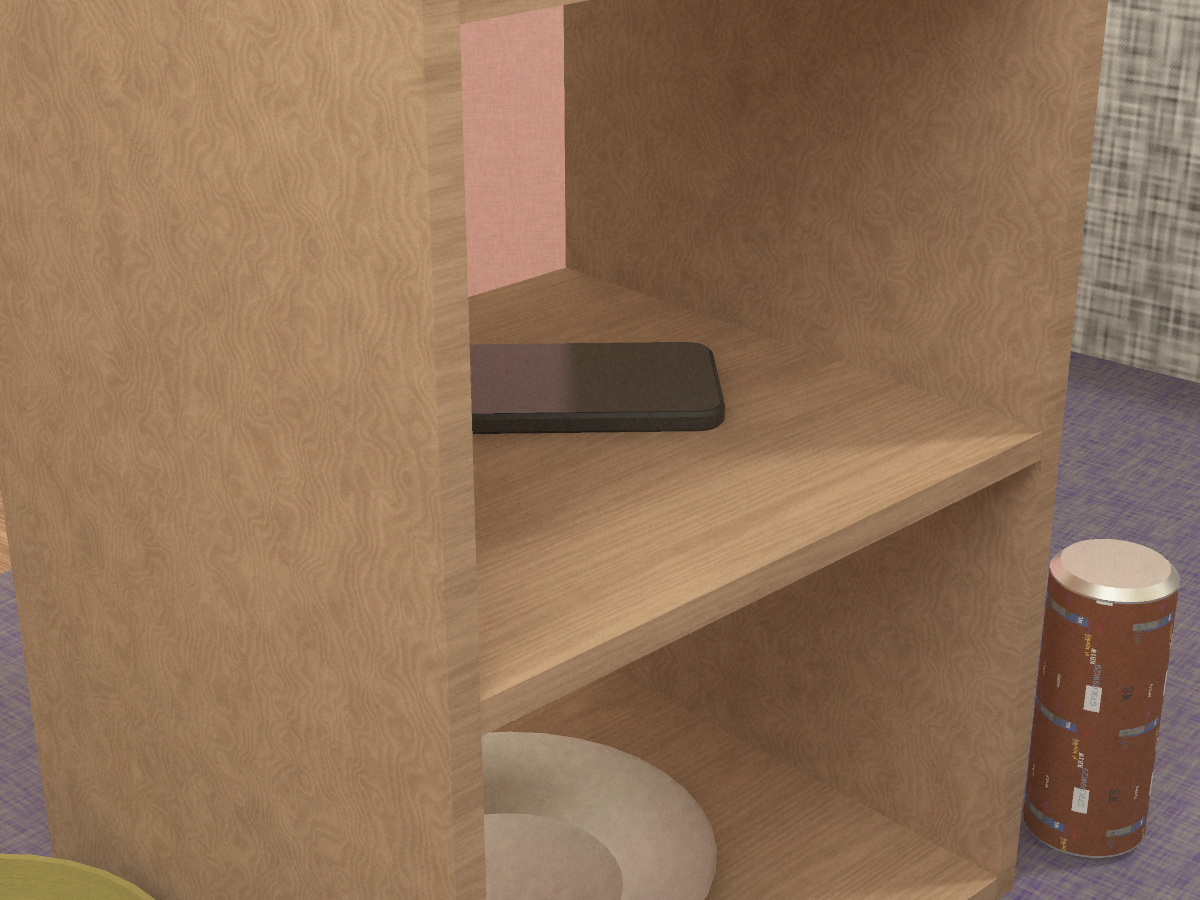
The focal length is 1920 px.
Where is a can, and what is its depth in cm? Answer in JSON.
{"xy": [1099, 697], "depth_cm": 80.1}
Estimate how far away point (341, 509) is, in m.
0.55
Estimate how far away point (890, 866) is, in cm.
81.5
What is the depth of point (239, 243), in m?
0.55
